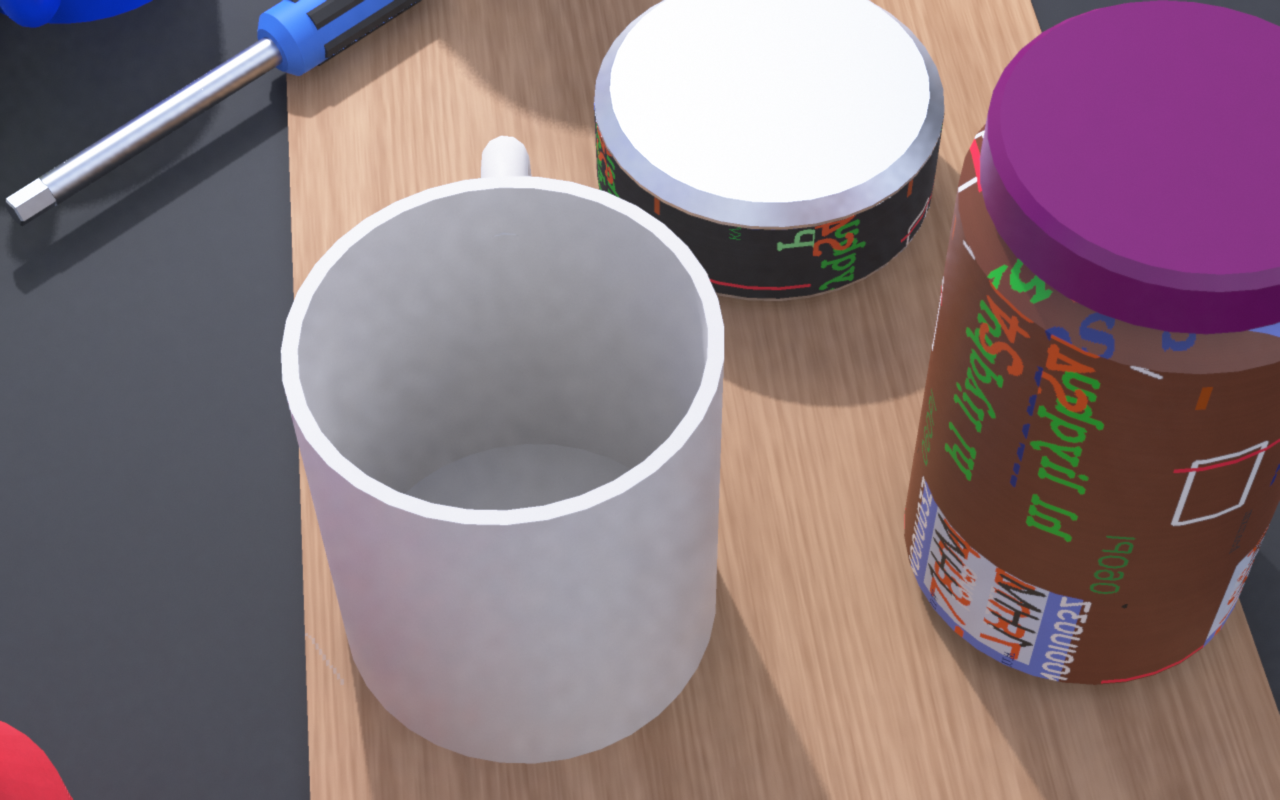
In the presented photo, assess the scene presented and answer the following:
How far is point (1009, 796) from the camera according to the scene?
1.389ft

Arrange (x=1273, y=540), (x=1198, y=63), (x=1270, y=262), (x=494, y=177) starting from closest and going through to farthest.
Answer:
(x=1270, y=262) < (x=1198, y=63) < (x=494, y=177) < (x=1273, y=540)

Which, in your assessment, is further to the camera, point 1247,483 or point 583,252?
point 583,252

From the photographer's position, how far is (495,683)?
40.2 centimetres

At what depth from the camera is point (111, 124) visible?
0.545 m

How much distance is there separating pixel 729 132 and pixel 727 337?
4.9 cm

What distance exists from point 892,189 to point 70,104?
0.734 feet

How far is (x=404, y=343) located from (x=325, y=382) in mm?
28

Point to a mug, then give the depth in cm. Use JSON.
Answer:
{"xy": [512, 406], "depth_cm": 46.1}

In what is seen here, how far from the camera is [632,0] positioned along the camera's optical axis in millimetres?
567

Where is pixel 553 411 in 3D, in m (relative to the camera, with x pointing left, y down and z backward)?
(0.019, 0.003, -0.462)

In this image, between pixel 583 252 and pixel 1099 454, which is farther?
pixel 583 252

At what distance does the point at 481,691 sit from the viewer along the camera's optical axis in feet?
1.330

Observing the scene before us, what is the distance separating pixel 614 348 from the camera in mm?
436

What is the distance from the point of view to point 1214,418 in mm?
356

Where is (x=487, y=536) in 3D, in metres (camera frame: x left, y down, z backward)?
(0.027, 0.024, -0.359)

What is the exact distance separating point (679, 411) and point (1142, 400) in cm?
11.0

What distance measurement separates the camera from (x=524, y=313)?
1.426ft
